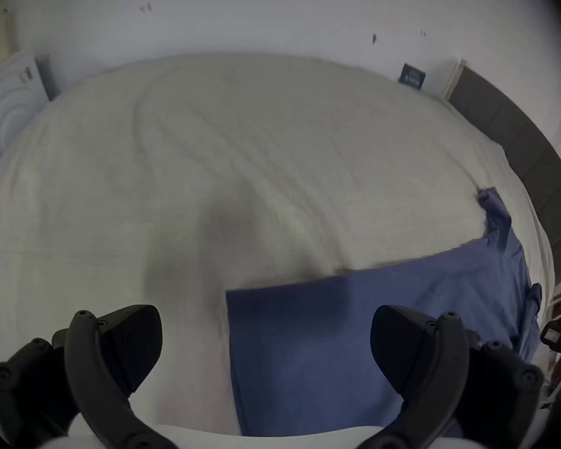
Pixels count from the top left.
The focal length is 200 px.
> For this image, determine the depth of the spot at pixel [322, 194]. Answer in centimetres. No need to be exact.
21 centimetres
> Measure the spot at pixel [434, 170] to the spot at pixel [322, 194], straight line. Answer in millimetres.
246 millimetres
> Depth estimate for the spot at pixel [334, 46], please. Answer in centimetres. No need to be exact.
59 centimetres
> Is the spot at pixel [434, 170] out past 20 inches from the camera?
no
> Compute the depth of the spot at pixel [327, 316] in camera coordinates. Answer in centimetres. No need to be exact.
14 centimetres
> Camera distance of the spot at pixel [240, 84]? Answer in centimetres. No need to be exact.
38 centimetres
